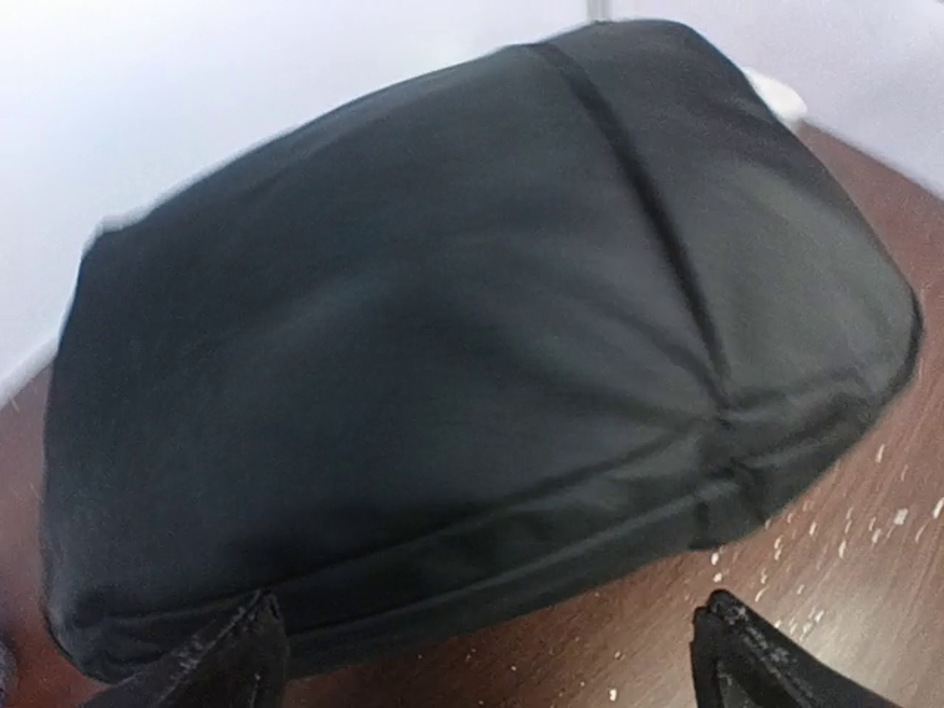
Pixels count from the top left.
Input: How far ahead of your fingertips is the bag at <522, 328>, counting only the way the gripper faces, in meters?
Output: Around 0.065 m forward.
Input: How far should you strafe to line up with the bag at <522, 328>, in meters?
Output: It comes to 0.009 m right.
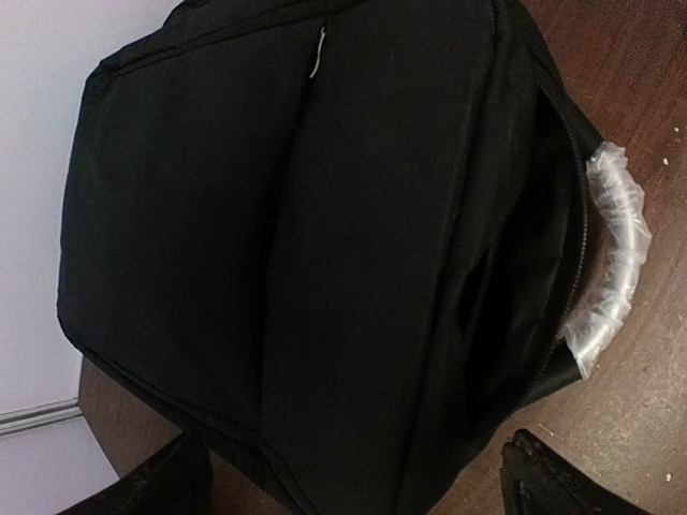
Input: How far ahead of your fingertips is the bag at <325, 222>, counting only the way the gripper faces, in meters?
Output: Around 0.076 m forward.
Input: How far should you strafe to line up with the bag at <325, 222>, in meters?
Output: It comes to 0.013 m left.
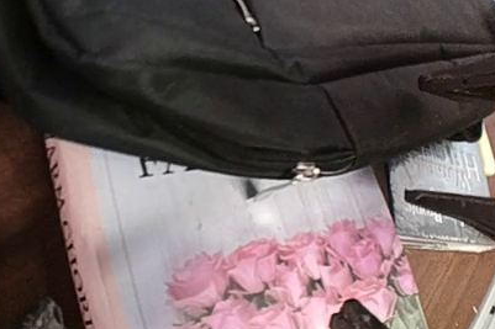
Input: How far ahead of your fingertips is the book at <211, 276>, counting only the way the gripper faces, in meters?
Output: Around 0.051 m forward.
Input: How far should you strafe to line up with the book at <211, 276>, in meters?
Output: It comes to 0.006 m right.
